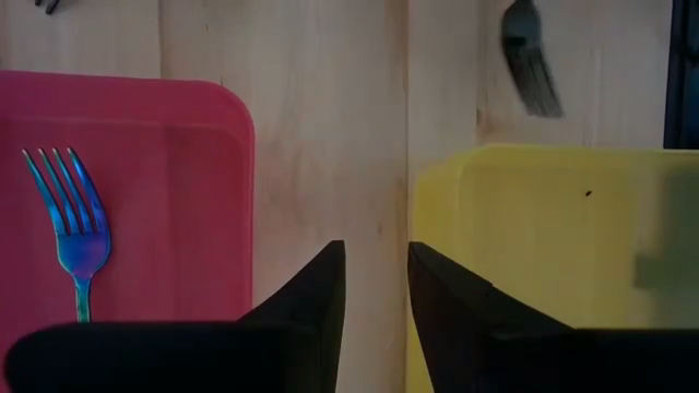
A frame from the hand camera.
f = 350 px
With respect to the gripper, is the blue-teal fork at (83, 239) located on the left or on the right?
left
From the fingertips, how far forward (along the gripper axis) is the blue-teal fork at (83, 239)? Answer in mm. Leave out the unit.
69
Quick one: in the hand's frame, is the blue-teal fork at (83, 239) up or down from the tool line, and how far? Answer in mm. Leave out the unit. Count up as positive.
-27
